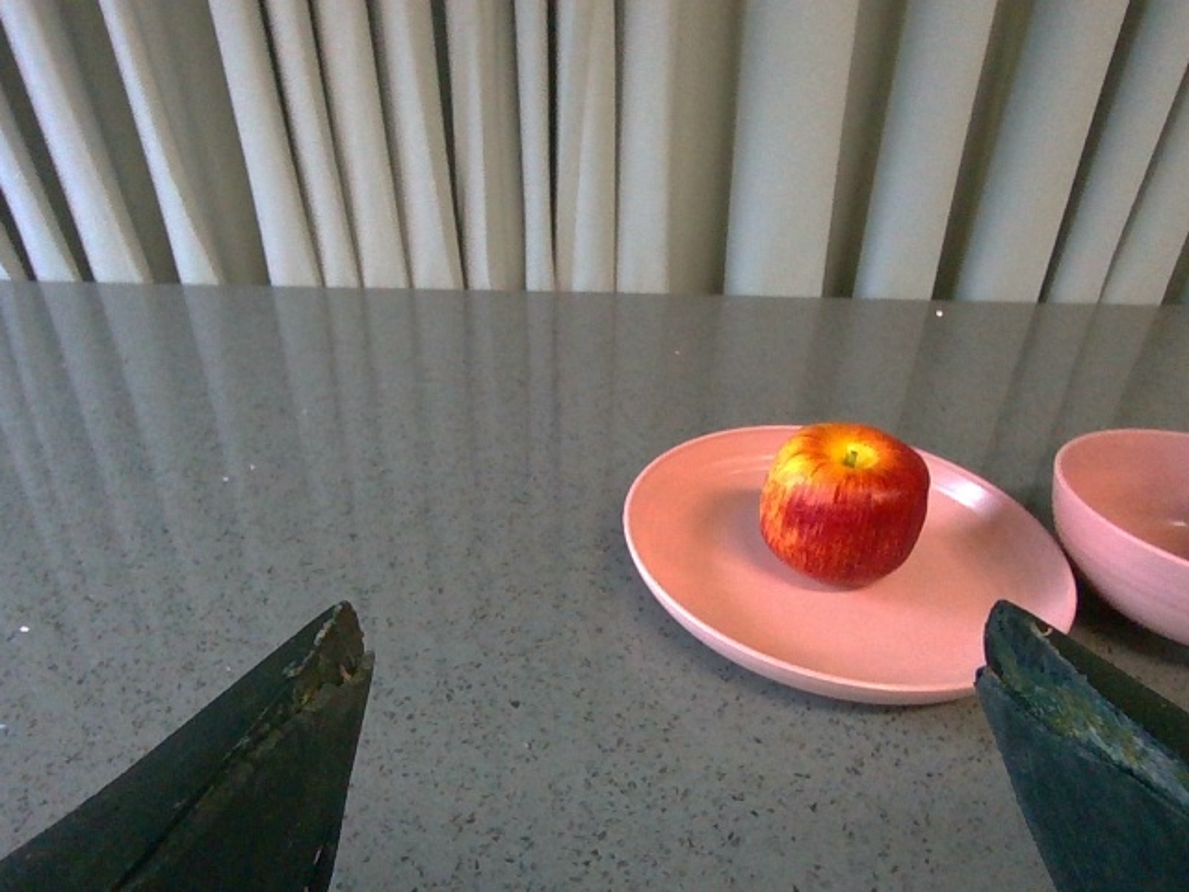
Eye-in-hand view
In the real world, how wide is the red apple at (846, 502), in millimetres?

66 millimetres

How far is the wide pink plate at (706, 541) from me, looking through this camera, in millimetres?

364 millimetres

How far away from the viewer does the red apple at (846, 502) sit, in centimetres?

30.0 centimetres

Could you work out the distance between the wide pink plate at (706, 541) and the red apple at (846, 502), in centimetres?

8.2 centimetres

